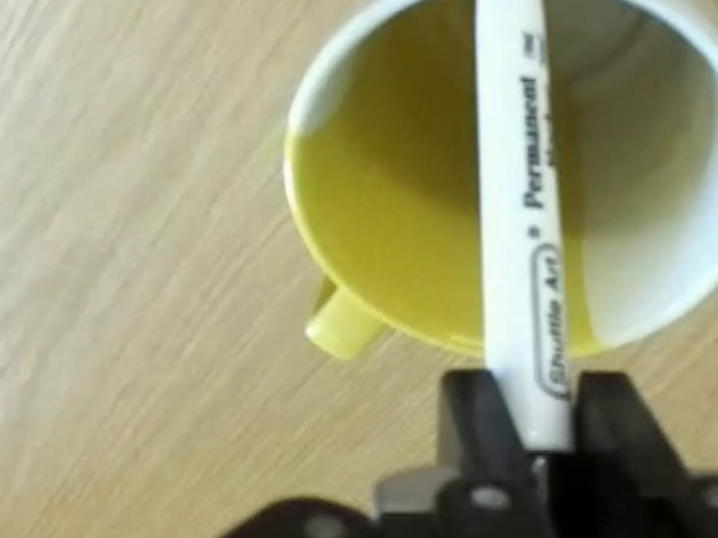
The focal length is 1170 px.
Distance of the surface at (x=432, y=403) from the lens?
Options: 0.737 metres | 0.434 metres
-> 0.434 metres
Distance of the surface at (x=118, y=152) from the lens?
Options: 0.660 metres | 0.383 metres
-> 0.383 metres
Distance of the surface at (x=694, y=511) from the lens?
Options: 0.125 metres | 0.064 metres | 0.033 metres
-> 0.125 metres
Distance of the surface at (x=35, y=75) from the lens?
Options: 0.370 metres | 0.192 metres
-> 0.370 metres
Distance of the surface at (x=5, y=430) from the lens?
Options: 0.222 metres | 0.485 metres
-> 0.485 metres
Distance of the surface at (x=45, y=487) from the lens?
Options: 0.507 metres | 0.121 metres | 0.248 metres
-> 0.507 metres
